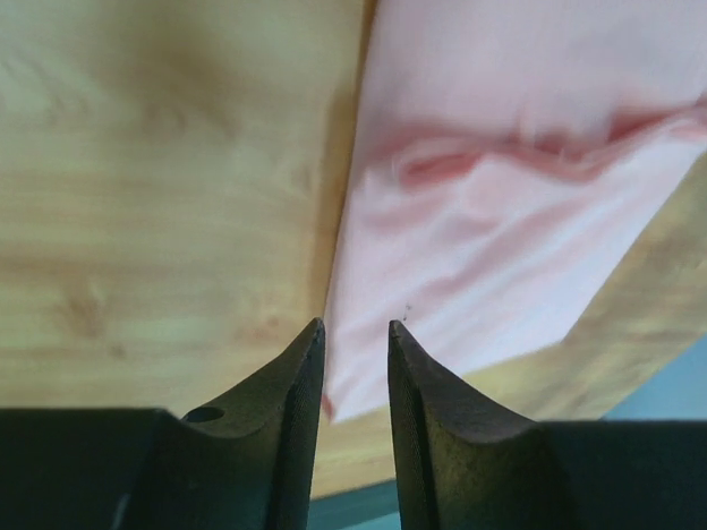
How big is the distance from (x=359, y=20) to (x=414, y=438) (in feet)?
0.46

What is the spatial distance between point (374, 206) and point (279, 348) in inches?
4.64

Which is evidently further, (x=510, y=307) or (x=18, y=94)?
(x=510, y=307)

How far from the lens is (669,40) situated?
207 millimetres

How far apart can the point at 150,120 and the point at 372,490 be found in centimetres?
50.1

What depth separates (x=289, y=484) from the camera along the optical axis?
0.07 metres

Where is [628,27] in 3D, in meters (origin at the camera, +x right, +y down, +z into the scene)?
(0.121, -0.105, 0.193)

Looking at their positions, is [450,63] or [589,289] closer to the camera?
[450,63]

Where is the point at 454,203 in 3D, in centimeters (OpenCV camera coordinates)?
(4.7, -2.9, 20.5)

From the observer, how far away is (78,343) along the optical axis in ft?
0.68

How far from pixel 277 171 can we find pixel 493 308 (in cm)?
17.1

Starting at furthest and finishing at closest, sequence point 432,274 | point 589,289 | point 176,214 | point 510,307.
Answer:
point 589,289, point 510,307, point 432,274, point 176,214

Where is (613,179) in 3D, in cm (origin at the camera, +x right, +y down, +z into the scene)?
(14.1, -4.6, 23.6)

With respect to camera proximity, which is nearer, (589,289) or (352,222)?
(352,222)

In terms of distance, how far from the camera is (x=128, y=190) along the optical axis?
6.56 inches

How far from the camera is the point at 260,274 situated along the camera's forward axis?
220 millimetres

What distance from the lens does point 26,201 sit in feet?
0.51

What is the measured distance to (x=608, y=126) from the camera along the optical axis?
0.720 ft

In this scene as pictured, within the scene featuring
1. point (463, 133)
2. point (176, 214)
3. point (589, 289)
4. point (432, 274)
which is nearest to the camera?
point (176, 214)

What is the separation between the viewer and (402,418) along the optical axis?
0.10 meters

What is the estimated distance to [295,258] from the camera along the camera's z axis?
8.76 inches

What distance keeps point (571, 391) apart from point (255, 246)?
52.6 centimetres

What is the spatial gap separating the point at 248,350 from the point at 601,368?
1.602 ft
